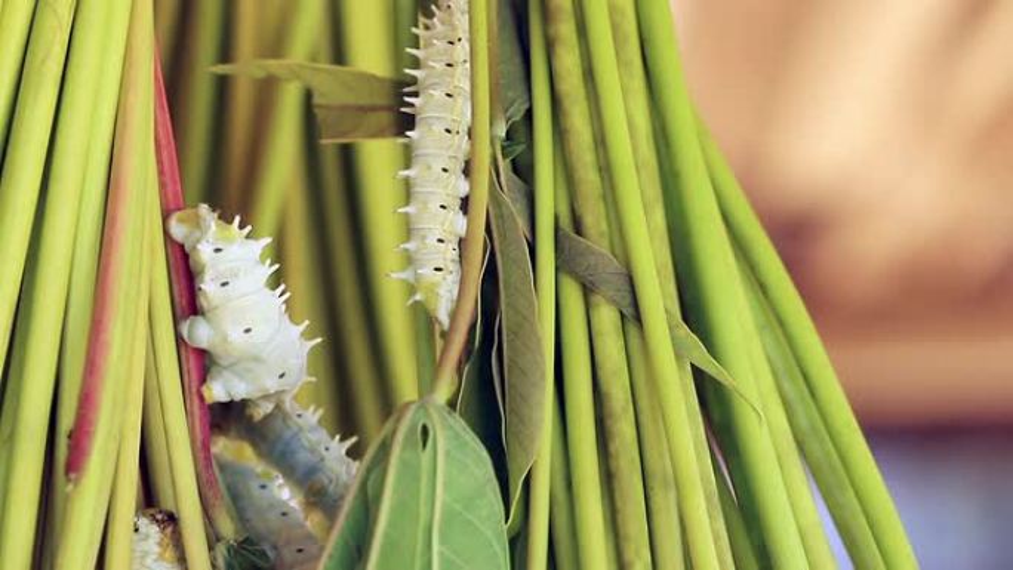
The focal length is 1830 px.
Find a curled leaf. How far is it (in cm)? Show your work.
Pixel: (625, 301)
Edge pixels: (556, 236), (759, 407)
Apparent span = √((759 − 556)² + (407 − 236)²) = 265 px
Real span ≈ 5.1 cm
Depth = focal length × real span / apparent span = 1830 × 5.1 / 265 = 35.2 cm
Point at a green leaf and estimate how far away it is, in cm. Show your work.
Pixel: (519, 345)
Edge pixels: (495, 188), (513, 514)
Apparent span = √((513 − 495)² + (514 − 188)²) = 326 px
Real span ≈ 6.0 cm
Depth = focal length × real span / apparent span = 1830 × 6.0 / 326 = 33.7 cm
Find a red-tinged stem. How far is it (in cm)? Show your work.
Pixel: (185, 308)
Edge pixels: (154, 64), (216, 530)
Apparent span = √((216 − 154)² + (530 − 64)²) = 470 px
Real span ≈ 8.4 cm
Depth = focal length × real span / apparent span = 1830 × 8.4 / 470 = 32.7 cm
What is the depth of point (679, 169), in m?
0.362
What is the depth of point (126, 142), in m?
0.313
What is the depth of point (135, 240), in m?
0.312
